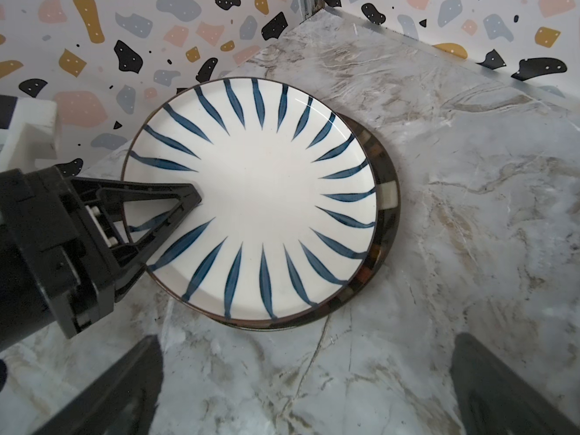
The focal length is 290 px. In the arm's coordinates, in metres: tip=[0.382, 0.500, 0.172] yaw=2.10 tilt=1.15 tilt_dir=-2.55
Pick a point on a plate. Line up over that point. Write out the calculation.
Plate: pixel (263, 254)
Where the gripper would land: (340, 398)
Gap right in the picture ≈ -0.053 m
Gap up in the picture ≈ 0.087 m
Picture right, in the arm's axes = (cos(yaw), sin(yaw)) = (cos(2.10), sin(2.10)) = (-0.505, 0.863)
Picture up, in the arm's axes = (-sin(yaw), cos(yaw)) = (-0.863, -0.505)
Move = gap right * picture right + gap up * picture up = -0.053 * (-0.505, 0.863) + 0.087 * (-0.863, -0.505) = (-0.048, -0.090) m
New position = tip + move = (0.382, 0.500) + (-0.048, -0.090) = (0.334, 0.410) m
Distance to move = sqrt((-0.048)^2 + (-0.090)^2) = 0.102 m
Lined up already (within 0.02 m)? 0.102 >= 0.02, so no
